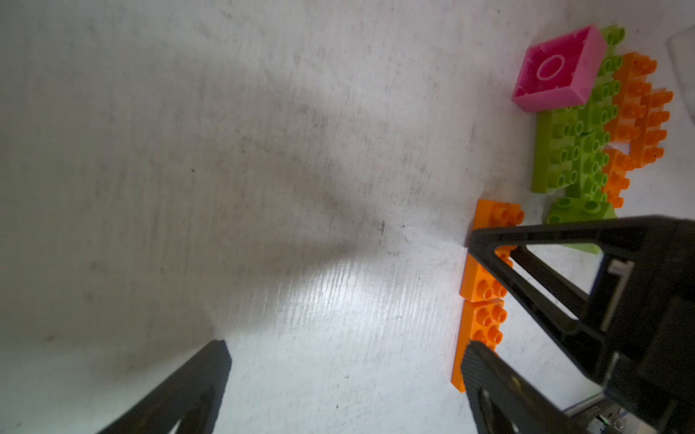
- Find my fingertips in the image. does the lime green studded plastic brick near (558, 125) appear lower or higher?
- higher
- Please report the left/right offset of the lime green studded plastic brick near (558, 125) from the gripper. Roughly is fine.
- right 14 cm
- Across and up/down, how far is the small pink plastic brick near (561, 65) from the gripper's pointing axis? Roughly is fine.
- right 12 cm / up 10 cm
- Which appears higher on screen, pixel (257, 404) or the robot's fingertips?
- the robot's fingertips
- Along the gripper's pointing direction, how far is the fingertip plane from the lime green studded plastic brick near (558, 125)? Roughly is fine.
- 11 cm
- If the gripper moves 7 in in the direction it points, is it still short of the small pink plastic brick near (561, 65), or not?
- no
